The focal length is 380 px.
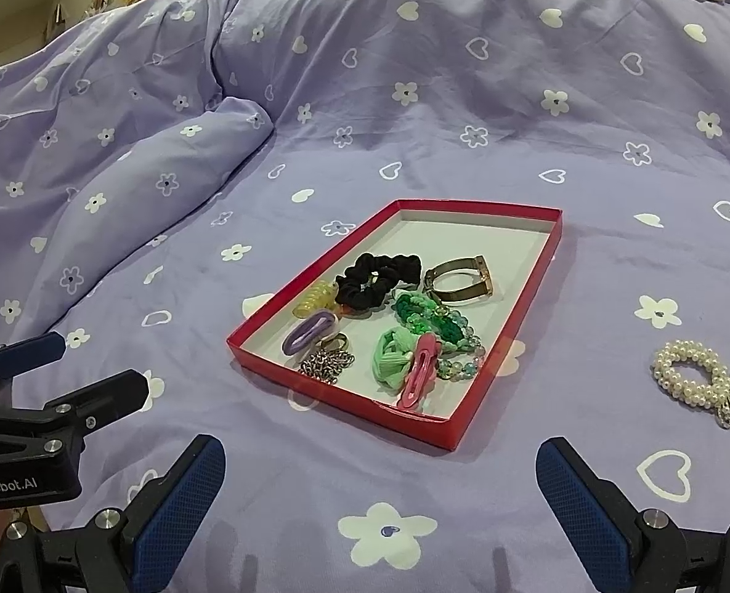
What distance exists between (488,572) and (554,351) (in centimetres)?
16.1

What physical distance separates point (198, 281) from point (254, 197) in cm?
23.6

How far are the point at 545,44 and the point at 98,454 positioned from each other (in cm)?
73.8

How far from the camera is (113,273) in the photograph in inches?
21.14

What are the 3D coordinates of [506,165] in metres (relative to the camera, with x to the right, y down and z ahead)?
(0.190, -0.181, 0.471)

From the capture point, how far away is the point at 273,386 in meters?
0.28

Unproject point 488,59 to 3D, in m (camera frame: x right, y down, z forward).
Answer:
(0.182, -0.365, 0.473)

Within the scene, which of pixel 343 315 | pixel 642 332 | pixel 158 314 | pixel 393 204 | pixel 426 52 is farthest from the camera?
pixel 426 52

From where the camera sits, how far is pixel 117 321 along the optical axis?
1.365ft

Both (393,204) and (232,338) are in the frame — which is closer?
(232,338)

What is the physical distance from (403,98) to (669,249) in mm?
456

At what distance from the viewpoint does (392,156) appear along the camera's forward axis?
22.38 inches

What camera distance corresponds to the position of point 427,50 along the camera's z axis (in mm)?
511

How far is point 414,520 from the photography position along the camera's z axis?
0.15 m

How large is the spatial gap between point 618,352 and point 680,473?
10.2cm

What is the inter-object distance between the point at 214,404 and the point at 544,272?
301 millimetres

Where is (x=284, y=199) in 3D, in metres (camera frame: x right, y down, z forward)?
(-0.130, -0.158, 0.590)

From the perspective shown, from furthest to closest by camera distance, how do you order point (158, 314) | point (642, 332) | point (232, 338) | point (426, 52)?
point (426, 52) → point (158, 314) → point (232, 338) → point (642, 332)

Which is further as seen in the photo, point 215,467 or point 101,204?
point 101,204

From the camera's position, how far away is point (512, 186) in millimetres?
440

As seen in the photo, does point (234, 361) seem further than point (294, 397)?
Yes

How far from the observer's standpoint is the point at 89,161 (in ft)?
2.00

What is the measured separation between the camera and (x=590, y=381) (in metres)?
0.21
